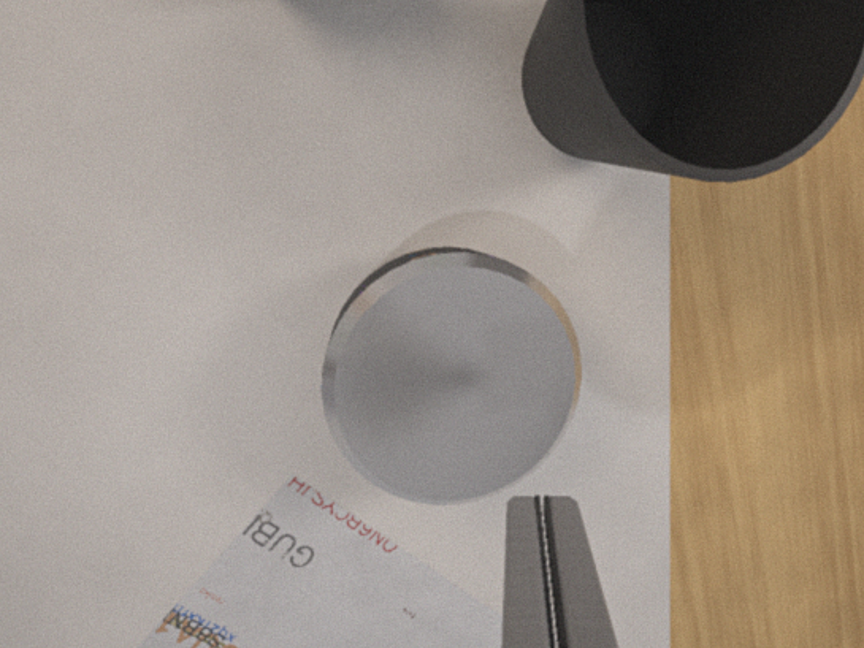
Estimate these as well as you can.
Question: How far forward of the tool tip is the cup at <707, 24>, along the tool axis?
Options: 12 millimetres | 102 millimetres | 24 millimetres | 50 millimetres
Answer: 102 millimetres

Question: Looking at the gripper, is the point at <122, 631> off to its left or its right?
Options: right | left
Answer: left

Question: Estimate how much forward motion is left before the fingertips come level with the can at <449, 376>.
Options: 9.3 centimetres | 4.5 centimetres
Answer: 4.5 centimetres

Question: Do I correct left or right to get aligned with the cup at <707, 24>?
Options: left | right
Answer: right

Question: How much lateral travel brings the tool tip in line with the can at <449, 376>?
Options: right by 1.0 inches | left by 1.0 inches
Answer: left by 1.0 inches

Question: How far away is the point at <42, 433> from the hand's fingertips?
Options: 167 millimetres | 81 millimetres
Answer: 167 millimetres

